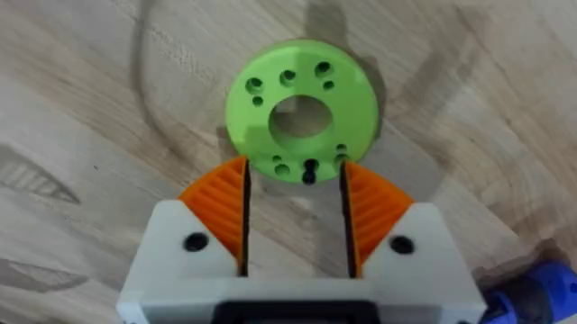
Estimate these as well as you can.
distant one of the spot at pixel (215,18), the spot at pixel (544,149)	spot at pixel (544,149)
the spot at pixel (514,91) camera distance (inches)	7.6
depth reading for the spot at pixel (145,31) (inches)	7.3
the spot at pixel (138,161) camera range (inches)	9.2
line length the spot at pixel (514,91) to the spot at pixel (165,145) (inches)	8.7
